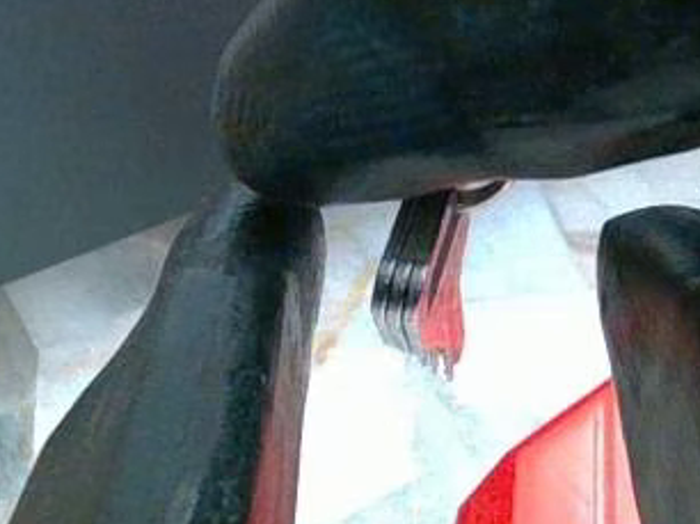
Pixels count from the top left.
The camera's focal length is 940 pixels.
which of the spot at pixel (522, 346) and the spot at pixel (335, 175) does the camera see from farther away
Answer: spot at pixel (522, 346)
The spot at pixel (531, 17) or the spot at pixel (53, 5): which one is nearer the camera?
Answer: spot at pixel (531, 17)
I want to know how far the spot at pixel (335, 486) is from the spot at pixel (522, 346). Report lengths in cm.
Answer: 24.4
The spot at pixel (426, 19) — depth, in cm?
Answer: 6.5
